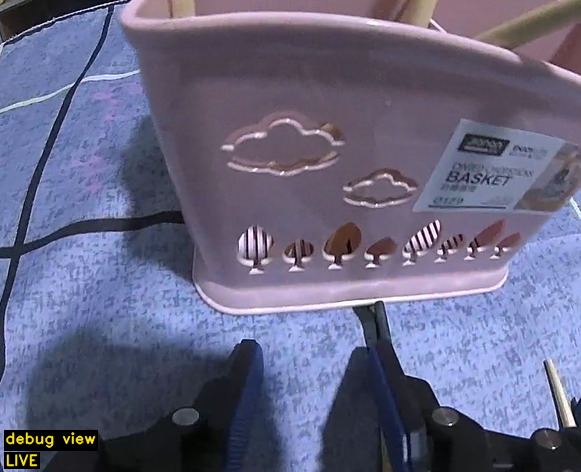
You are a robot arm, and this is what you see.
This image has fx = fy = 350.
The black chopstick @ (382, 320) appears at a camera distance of 5.2 inches.
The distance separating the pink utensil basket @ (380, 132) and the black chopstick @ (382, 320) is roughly 3.3 inches.
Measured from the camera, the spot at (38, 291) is 5.1 inches away.
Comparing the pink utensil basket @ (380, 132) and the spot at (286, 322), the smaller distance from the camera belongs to the pink utensil basket @ (380, 132).
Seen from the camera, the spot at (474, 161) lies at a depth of 3.2 inches.
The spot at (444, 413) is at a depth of 2.8 inches.
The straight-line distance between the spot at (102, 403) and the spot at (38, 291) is 2.4 inches.
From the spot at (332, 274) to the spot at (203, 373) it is 2.3 inches.
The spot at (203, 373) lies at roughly 4.6 inches from the camera.
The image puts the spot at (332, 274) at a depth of 5.0 inches.
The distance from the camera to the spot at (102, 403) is 4.2 inches.
